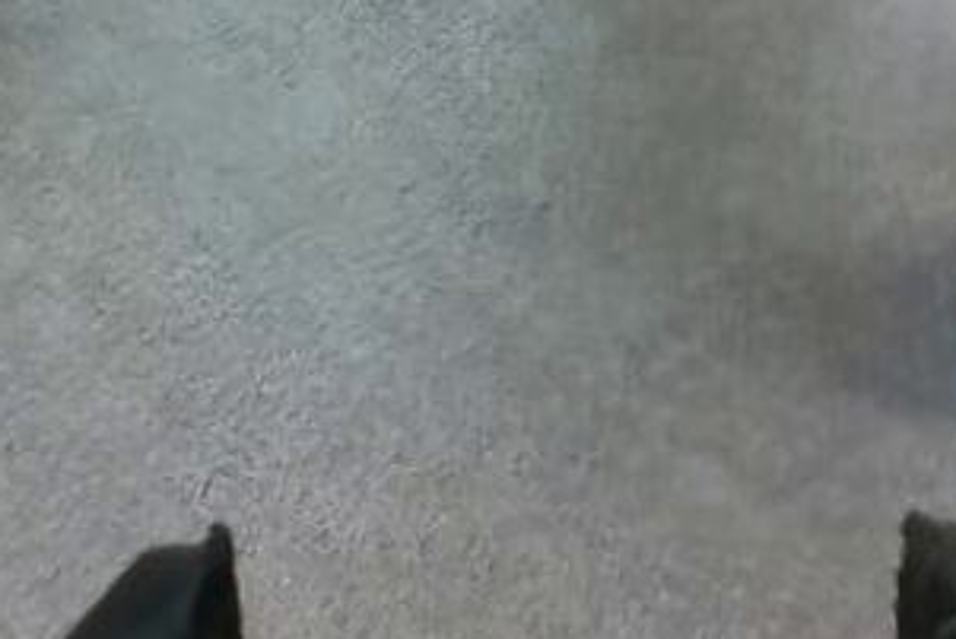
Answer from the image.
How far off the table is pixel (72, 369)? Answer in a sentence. Measured up from the table, pixel (72, 369) is at 0 mm.
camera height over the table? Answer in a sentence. The lens's height over the table is 418 mm.
